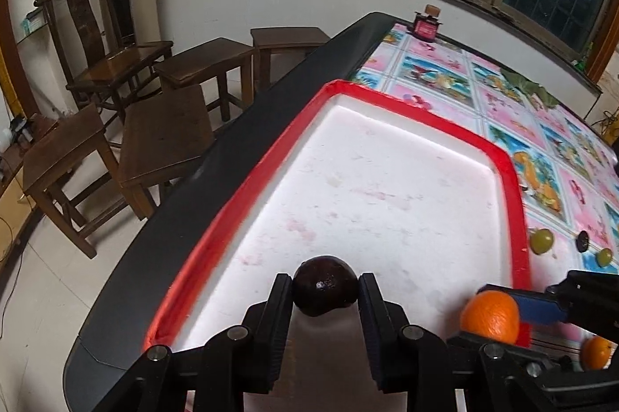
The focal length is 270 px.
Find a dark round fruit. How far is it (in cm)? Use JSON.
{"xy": [324, 285], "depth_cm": 11.2}
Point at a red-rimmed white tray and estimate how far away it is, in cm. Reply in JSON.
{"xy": [368, 179], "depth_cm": 21.7}
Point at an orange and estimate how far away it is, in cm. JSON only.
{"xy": [491, 315], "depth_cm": 11.3}
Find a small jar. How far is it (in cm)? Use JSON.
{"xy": [425, 28], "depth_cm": 48.0}
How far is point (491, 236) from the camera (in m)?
0.204
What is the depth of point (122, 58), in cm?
89.6
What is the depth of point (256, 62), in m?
1.088
